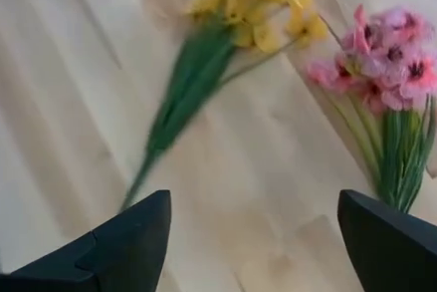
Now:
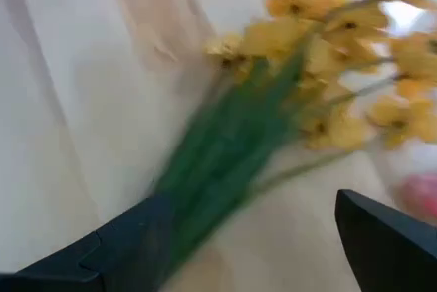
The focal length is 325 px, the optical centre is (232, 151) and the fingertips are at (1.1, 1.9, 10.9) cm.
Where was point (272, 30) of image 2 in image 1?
out of view
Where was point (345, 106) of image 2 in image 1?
[263, 26]
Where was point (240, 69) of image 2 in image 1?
[199, 18]
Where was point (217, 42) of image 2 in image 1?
[191, 5]
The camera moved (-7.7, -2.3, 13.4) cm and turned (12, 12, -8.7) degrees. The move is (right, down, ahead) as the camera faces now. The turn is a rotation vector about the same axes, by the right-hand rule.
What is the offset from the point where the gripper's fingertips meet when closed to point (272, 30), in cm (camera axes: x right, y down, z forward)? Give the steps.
Match in image 1: out of view, so can't triangulate
Estimated depth ≈ 14.4 cm
Right of the camera = (x - centre x) · depth / focal length = (272 - 232) · 14.4 / 325 = 1.8 cm
Down from the camera = (y - centre y) · depth / focal length = (30 - 151) · 14.4 / 325 = -5.4 cm
From the fingertips = (right, down, depth) - fingertips = (1.8, -5.4, 14.4) - (1.1, 1.9, 10.9) = (0.7, -7.3, 3.5) cm
Would closing now pinch that exact spot? no
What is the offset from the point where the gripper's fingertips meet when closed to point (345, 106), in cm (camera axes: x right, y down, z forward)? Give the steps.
Match in image 1: (263, 26)
Lens distortion: small
Corrected for the turn = (263, 26) rotated by (-12, -12, 8.7) degrees = (207, 100)
Shift in x = 207 - 345 = -138 px
Pixels from centre = 207 - 232 = -25 px
Depth = (focal length · move right - pixels from centre · move ahead) / shift = (325 · (-7.7) - (-25) · 13.4) / (-138) = (-2502.5 - (-335)) / (-138) = -2167.5 / (-138) = 15.7 cm
Right of the camera = (x - centre x) · depth / focal length = (345 - 232) · 15.7 / 325 = 5.5 cm
Down from the camera = (y - centre y) · depth / focal length = (106 - 151) · 15.7 / 325 = -2.2 cm
From the fingertips = (right, down, depth) - fingertips = (5.5, -2.2, 15.7) - (1.1, 1.9, 10.9) = (4.4, -4.1, 4.8) cm
Would closing now pinch that exact spot? no
